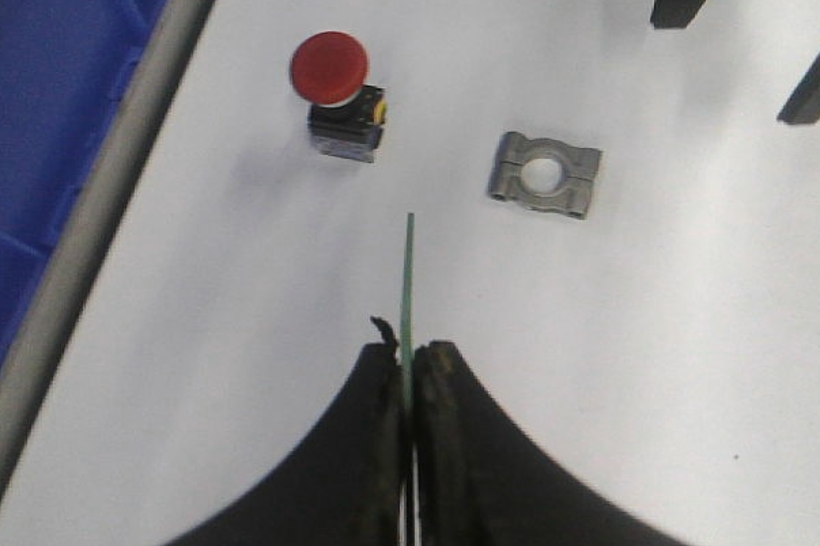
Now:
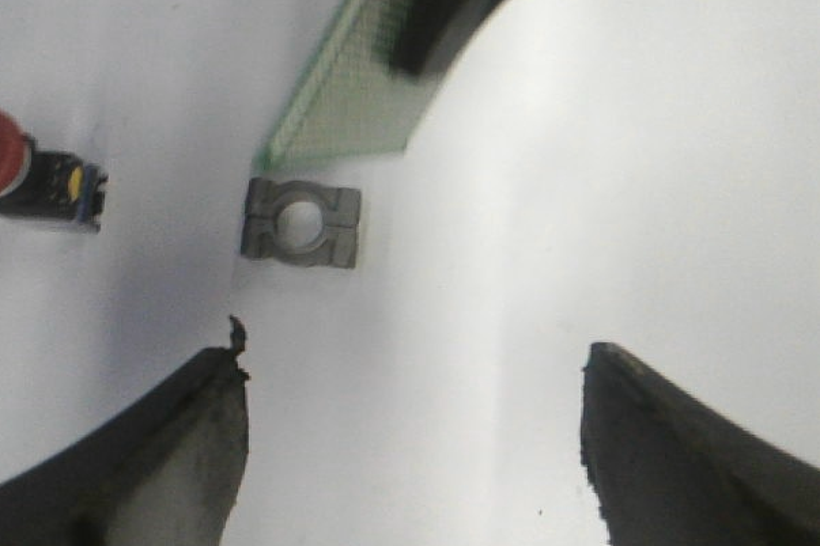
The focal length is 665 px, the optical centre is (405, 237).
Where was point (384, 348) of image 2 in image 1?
[606, 290]
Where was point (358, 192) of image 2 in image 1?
[599, 152]
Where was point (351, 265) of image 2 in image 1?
[584, 214]
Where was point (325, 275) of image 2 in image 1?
[559, 220]
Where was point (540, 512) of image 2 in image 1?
[739, 458]
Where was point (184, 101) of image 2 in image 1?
[456, 66]
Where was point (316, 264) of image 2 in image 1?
[554, 208]
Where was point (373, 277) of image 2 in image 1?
[602, 229]
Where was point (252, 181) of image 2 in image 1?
[507, 134]
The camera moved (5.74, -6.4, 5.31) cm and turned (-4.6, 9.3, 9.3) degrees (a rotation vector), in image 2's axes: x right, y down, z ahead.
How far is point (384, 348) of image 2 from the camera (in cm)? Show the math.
In image 1: (606, 290)
Lens distortion: small
Without the rotation = (606, 290) rotated by (4.6, -9.3, -9.3) degrees = (494, 212)
Parallax in y = 212 - 348 = -136 px
Pixels from centre = 212 - 237 = -25 px
Depth = (focal length · move down - pixels from centre · move ahead) / parallax = (665 · (-6.4) - (-25) · 5.31) / (-136) = (-4256 - (-132.75)) / (-136) = -4123.25 / (-136) = 30.3 cm
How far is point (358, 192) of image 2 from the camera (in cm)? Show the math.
In image 1: (599, 152)
Lens distortion: small
Without the rotation = (599, 152) rotated by (4.6, -9.3, -9.3) degrees = (469, 79)
Parallax in y = 79 - 192 = -113 px
Pixels from centre = 79 - 237 = -158 px
Depth = (focal length · move down - pixels from centre · move ahead) / parallax = (665 · (-6.4) - (-158) · 5.31) / (-113) = (-4256 - (-838.98)) / (-113) = -3417.02 / (-113) = 30.2 cm
